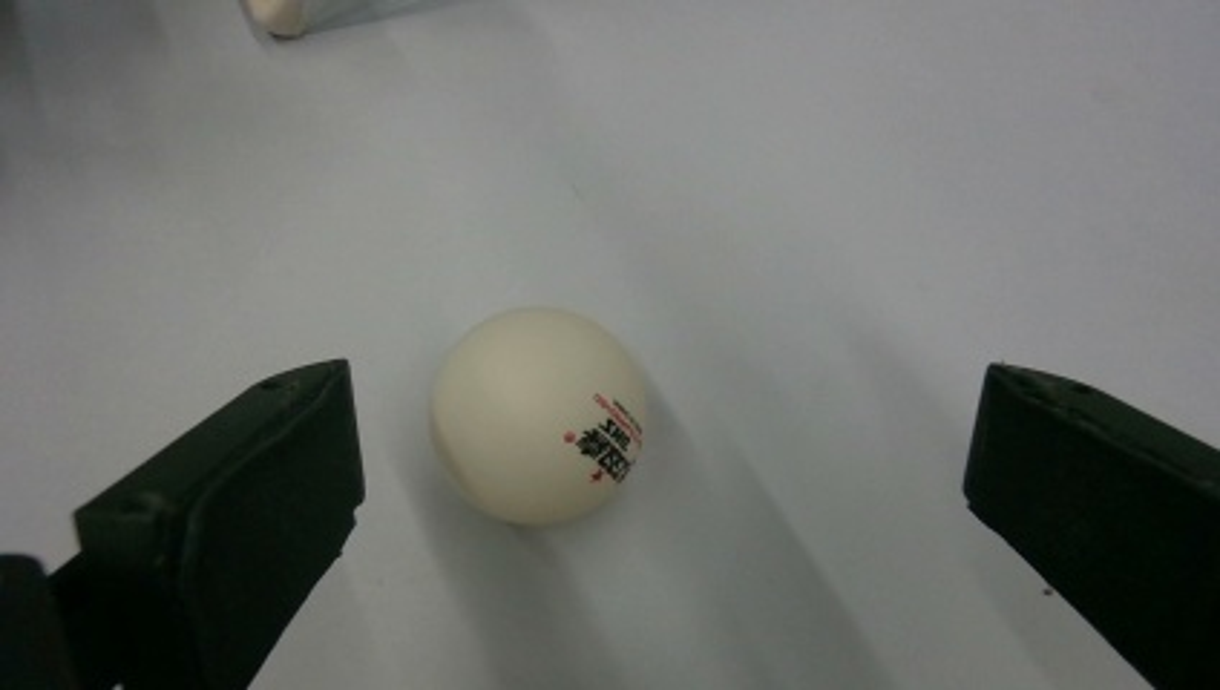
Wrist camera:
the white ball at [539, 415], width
Approximately 3.6 cm.
